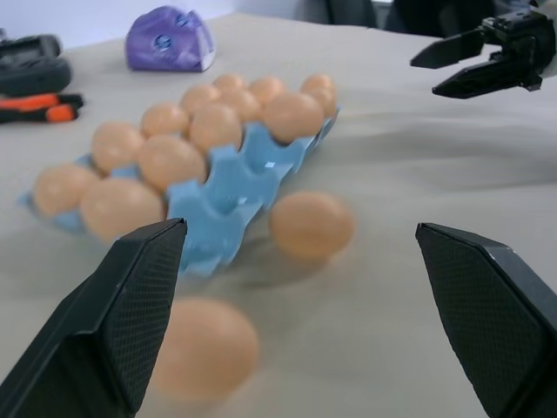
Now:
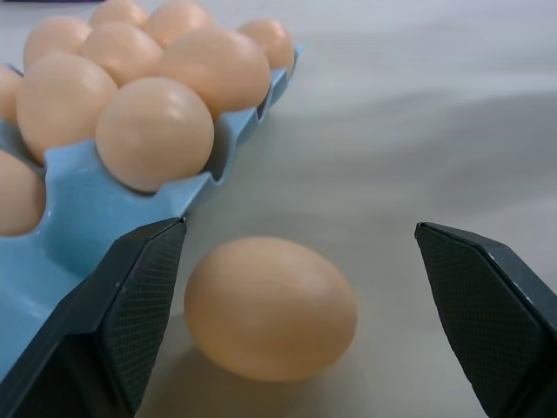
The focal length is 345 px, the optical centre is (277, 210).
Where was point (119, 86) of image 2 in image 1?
[240, 124]
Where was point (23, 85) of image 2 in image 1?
[199, 118]
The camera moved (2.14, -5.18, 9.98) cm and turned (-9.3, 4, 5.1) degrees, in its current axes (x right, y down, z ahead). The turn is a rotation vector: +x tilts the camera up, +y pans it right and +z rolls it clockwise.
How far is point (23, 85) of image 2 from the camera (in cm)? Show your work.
In image 1: (199, 118)
Lens distortion: too large to triangulate
Estimated depth ≈ 14.2 cm
